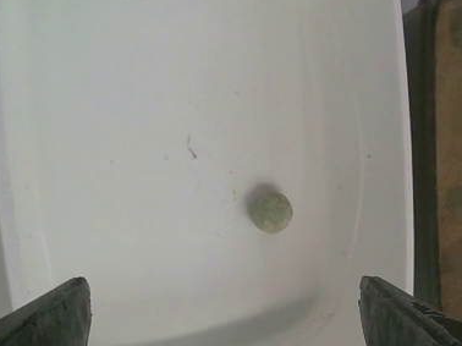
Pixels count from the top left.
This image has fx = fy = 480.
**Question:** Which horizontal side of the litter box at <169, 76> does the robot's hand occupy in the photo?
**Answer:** right

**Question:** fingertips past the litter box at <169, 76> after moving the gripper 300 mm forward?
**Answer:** yes

